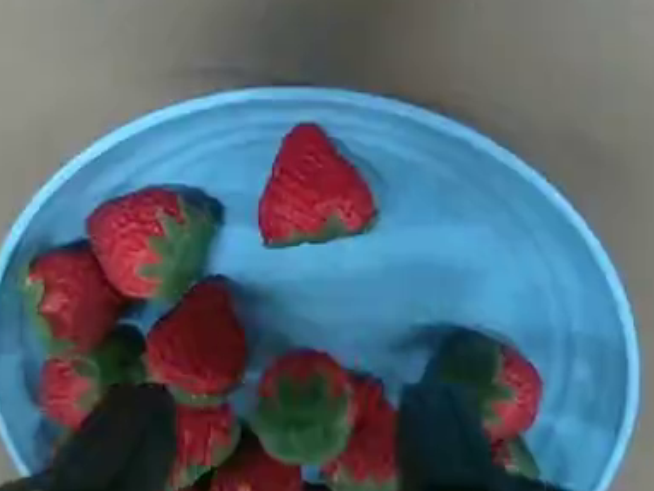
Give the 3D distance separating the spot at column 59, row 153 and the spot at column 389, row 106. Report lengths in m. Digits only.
0.106
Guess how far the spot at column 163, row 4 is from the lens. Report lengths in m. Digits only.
0.180
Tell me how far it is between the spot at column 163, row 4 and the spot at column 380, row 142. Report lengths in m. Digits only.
0.072
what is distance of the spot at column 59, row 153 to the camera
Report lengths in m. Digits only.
0.201
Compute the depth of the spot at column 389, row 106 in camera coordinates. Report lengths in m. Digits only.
0.160
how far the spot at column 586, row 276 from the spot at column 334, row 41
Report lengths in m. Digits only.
0.098
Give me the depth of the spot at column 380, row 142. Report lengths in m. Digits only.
0.186
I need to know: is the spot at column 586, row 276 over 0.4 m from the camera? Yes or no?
No
